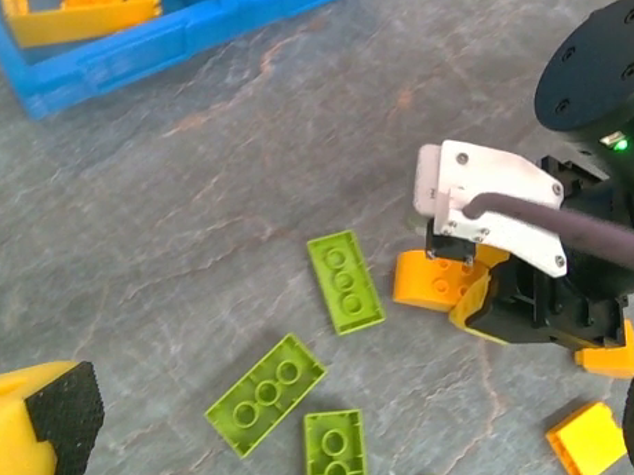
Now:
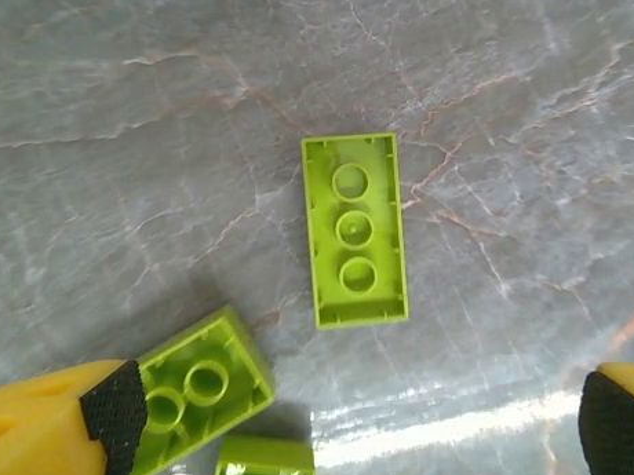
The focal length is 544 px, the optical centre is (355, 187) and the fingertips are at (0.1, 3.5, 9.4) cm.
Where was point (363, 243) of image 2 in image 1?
[350, 286]
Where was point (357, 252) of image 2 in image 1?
[349, 292]
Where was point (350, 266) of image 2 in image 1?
[347, 300]
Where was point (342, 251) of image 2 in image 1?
[341, 294]
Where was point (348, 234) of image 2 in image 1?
[341, 285]
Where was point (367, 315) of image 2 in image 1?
[363, 324]
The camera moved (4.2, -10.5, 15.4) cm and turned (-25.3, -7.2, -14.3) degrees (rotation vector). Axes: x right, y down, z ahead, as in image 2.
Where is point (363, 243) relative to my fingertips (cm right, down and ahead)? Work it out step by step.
In image 1: (350, 286)
Lens distortion: small
Corrected for the turn = (350, 286) rotated by (25.3, 7.2, 14.3) degrees = (425, 48)
Disparity in y = 48 - 243 = -195 px
Pixels from centre = 48 - 187 = -139 px
Depth = (focal length × move down - pixels from centre × move ahead) / disparity = (544 × (-10.5) - (-139) × 15.4) / (-195) = (-5712 - (-2140.6)) / (-195) = -3571.4 / (-195) = 18.3 cm
Right of the camera = (x - centre x) × depth / focal length = (363 - 355) × 18.3 / 544 = 0.3 cm
Down from the camera = (y - centre y) × depth / focal length = (243 - 187) × 18.3 / 544 = 1.9 cm
Offset = (right, down, depth) - fingertips = (0.3, 1.9, 18.3) - (0.1, 3.5, 9.4) = (0.2, -1.6, 8.9) cm
Between the fingers? no
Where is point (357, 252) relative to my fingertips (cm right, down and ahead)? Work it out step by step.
In image 1: (349, 292)
Lens distortion: small
Corrected for the turn = (349, 292) rotated by (25.3, 7.2, 14.3) degrees = (423, 54)
Disparity in y = 54 - 252 = -198 px
Pixels from centre = 54 - 187 = -133 px
Depth = (focal length × move down - pixels from centre × move ahead) / disparity = (544 × (-10.5) - (-133) × 15.4) / (-198) = (-5712 - (-2048.2)) / (-198) = -3663.8 / (-198) = 18.5 cm
Right of the camera = (x - centre x) × depth / focal length = (357 - 355) × 18.5 / 544 = 0.1 cm
Down from the camera = (y - centre y) × depth / focal length = (252 - 187) × 18.5 / 544 = 2.2 cm
Offset = (right, down, depth) - fingertips = (0.1, 2.2, 18.5) - (0.1, 3.5, 9.4) = (0.0, -1.3, 9.1) cm
Between the fingers? no
